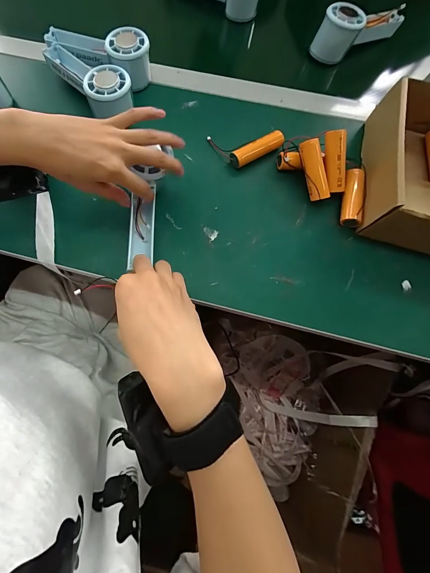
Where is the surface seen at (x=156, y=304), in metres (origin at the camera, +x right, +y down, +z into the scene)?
(-0.046, 0.009, 0.210)

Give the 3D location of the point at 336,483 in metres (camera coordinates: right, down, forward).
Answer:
(0.230, 0.373, 0.695)

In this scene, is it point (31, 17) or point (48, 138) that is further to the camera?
point (31, 17)

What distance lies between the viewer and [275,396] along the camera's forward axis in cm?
82.7

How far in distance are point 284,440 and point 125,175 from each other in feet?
2.584

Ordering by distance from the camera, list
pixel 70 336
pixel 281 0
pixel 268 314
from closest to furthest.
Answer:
pixel 268 314 → pixel 70 336 → pixel 281 0

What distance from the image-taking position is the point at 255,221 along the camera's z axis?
33.8 cm

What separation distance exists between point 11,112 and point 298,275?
0.323 metres

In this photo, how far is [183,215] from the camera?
13.00 inches

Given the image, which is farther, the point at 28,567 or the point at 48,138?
the point at 48,138

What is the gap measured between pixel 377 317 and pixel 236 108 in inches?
12.33

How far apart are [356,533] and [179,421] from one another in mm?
887

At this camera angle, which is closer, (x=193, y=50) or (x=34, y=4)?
(x=34, y=4)

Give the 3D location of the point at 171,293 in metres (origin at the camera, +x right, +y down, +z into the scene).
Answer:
(-0.038, 0.001, 0.225)

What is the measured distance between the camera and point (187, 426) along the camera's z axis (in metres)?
0.193

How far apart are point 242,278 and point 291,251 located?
6.7 cm

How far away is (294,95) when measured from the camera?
1.268 feet

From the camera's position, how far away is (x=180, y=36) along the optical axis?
69.7 centimetres

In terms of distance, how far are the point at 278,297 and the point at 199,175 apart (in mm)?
177

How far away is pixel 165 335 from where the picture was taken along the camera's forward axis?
7.74 inches

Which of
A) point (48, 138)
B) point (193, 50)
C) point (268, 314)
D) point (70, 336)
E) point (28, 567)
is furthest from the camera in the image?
point (193, 50)

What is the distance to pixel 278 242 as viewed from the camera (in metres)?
0.339

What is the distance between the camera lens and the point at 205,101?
0.365 metres
